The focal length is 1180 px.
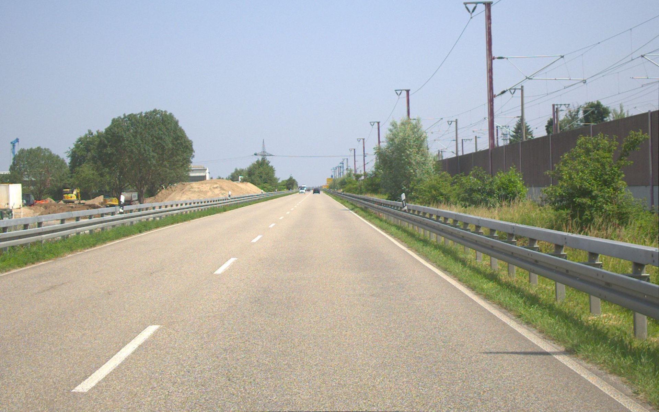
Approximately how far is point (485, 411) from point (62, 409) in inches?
114

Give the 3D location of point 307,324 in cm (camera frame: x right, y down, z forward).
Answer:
(-23, 136, 1314)

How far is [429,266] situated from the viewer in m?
22.7

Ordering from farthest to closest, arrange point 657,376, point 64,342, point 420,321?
point 420,321
point 64,342
point 657,376

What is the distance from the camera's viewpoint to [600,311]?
549 inches

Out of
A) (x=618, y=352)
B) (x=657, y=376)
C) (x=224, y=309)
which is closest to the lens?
(x=657, y=376)

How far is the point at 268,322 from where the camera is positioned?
1331 centimetres

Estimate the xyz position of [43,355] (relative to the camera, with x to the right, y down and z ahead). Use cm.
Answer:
(-258, 139, 1067)

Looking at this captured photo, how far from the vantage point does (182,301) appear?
1553cm

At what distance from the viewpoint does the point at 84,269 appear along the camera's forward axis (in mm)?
22071

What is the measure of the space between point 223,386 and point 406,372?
5.46 ft

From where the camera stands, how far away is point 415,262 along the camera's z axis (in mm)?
23858

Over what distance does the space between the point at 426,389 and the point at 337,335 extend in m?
3.20

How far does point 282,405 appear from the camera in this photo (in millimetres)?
8274

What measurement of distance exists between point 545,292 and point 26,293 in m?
7.53

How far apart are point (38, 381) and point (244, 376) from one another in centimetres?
162

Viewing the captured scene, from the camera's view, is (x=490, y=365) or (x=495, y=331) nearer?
(x=490, y=365)

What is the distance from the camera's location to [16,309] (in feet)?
48.6

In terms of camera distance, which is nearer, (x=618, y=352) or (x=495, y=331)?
(x=618, y=352)

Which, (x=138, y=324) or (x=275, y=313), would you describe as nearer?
(x=138, y=324)

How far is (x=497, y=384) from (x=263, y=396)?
6.24 feet

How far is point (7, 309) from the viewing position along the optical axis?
14.8m

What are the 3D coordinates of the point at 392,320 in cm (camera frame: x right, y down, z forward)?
(76, 137, 1362)
